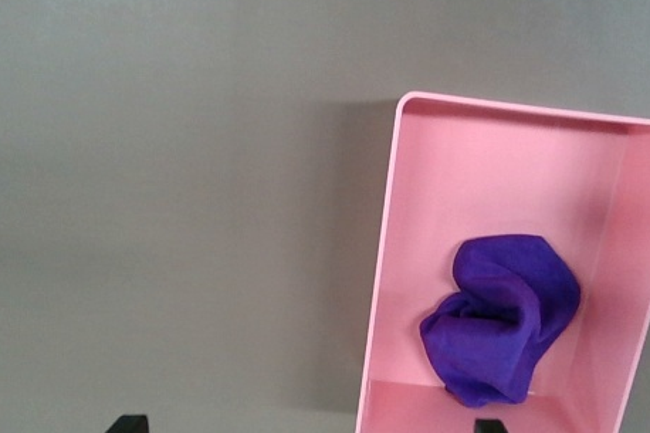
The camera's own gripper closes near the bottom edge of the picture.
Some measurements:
Tell me how far the end effector's fingertips are from the cloth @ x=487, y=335. Answer in a sentence.
Answer:
That's about 392 millimeters.
